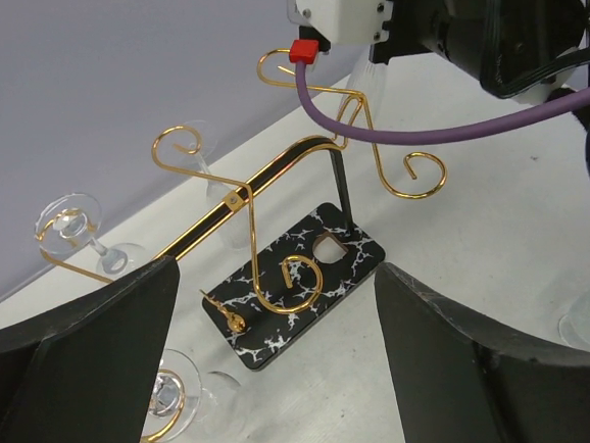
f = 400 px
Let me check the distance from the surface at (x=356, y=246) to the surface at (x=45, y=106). ~47.1 centimeters
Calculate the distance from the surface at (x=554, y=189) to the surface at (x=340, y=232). ~34.7 centimeters
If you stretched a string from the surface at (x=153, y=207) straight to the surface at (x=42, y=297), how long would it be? ~23.6 centimeters
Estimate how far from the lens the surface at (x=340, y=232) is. ~62.9 centimeters
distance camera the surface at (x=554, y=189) ~63.6 centimeters
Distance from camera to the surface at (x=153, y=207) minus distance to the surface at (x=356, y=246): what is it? ~11.1 centimeters
